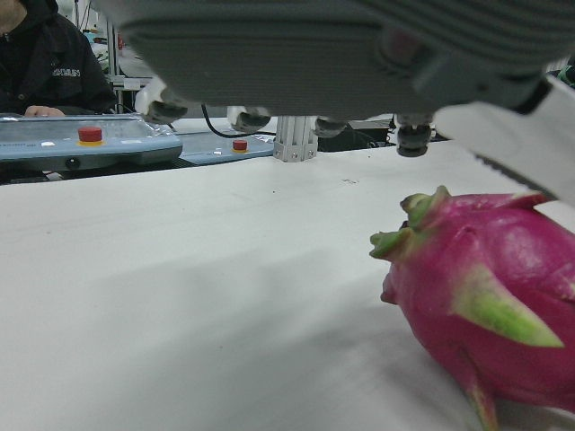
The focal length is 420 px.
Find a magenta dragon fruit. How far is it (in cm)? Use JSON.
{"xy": [480, 280], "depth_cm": 16.7}
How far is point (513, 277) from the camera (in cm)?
16.1
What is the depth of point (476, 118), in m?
0.085
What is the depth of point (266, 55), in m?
0.081
